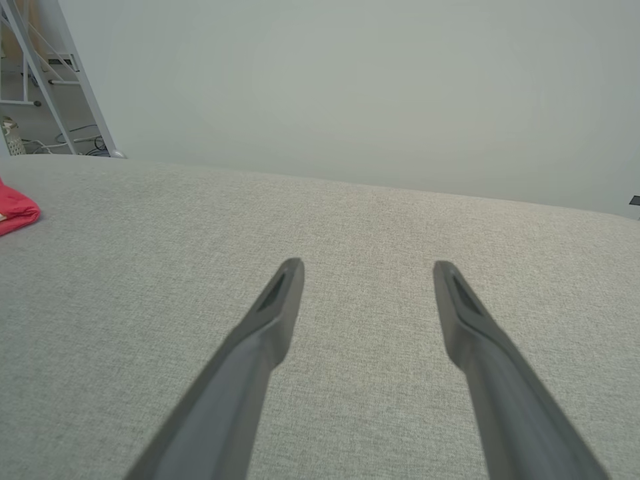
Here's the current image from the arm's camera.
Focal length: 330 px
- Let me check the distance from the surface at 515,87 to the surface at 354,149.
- 0.309 metres
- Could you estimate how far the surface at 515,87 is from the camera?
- 0.513 metres
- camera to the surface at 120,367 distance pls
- 0.238 metres
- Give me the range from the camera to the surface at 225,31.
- 0.594 metres
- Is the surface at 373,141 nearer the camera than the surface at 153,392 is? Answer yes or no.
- no
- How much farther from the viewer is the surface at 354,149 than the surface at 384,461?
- 0.478 metres
